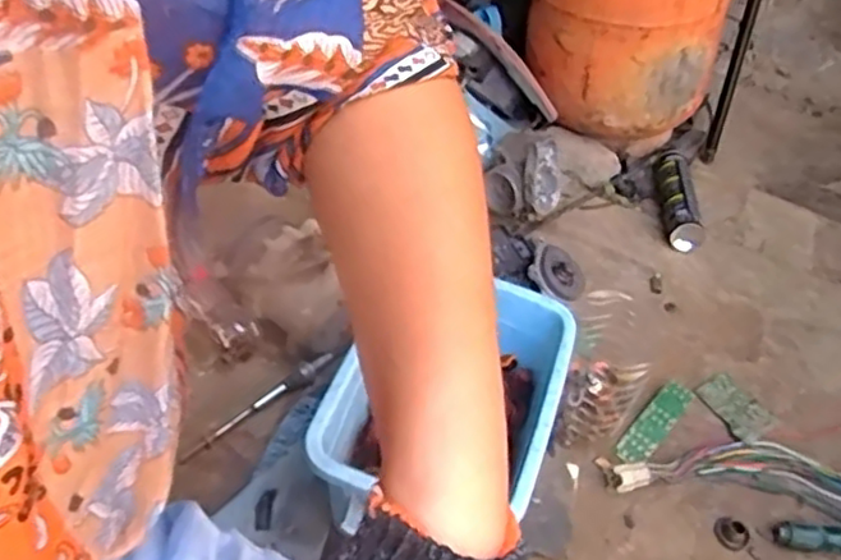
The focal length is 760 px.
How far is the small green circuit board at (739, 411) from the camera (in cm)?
93.4
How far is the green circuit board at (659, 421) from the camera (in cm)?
89.3
